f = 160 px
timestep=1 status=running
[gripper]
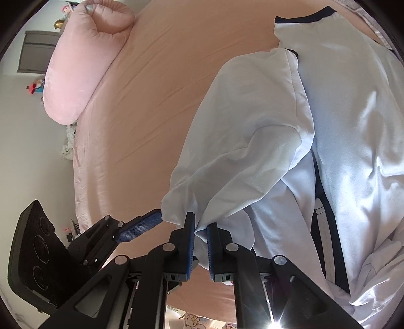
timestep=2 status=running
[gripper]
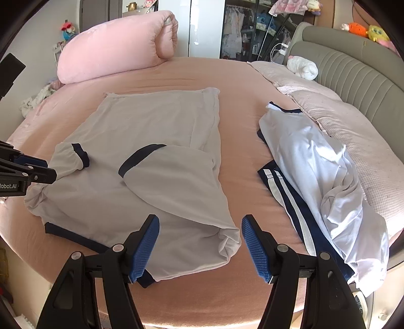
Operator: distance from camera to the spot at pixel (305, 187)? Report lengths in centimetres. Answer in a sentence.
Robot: I'd estimate 17.6cm.
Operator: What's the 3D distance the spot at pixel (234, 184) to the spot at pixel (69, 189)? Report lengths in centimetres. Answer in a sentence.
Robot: It's about 23.6cm.
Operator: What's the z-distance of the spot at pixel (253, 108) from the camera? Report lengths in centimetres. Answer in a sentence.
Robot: I'd estimate 36.9cm.
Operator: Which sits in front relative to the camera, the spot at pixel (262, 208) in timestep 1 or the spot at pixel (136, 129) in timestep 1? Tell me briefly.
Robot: The spot at pixel (262, 208) in timestep 1.
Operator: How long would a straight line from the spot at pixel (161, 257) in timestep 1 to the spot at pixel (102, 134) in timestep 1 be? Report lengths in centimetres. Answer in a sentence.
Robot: They're about 44.5cm apart.
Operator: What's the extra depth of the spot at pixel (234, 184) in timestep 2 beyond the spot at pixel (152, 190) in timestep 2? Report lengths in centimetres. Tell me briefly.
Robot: Around 4.7cm deeper.
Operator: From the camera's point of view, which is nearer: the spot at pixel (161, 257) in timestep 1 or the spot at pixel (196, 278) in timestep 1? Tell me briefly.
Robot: the spot at pixel (161, 257) in timestep 1
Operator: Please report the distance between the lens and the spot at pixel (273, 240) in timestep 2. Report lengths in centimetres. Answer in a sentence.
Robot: Its depth is about 7.6cm.
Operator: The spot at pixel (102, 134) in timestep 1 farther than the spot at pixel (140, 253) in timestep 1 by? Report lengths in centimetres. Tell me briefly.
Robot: Close to 12.7cm.
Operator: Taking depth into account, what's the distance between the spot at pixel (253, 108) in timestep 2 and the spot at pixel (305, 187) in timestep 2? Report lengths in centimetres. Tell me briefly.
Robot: ~27.5cm
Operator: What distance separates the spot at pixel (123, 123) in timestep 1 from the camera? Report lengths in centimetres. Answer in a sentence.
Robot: It's 29.4cm away.
